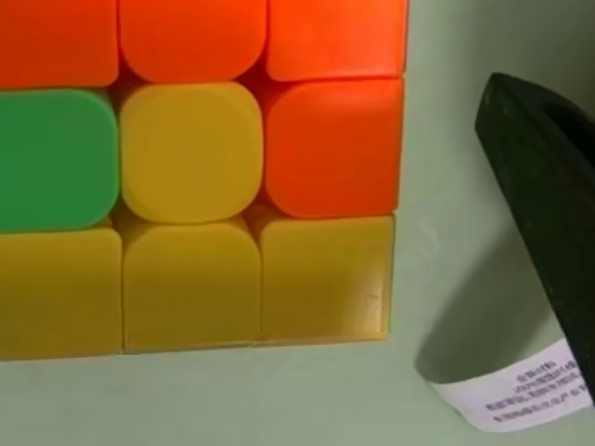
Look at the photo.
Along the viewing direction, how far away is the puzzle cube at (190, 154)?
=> It's 117 millimeters away.
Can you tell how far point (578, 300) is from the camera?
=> The depth is 112 millimeters.
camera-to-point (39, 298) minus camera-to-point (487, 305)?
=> -88 millimeters.
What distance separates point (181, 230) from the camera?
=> Close to 120 millimeters.
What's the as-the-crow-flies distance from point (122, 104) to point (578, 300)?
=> It comes to 57 millimeters.
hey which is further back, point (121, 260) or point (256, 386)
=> Point (256, 386) is further.
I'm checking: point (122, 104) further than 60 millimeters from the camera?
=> Yep
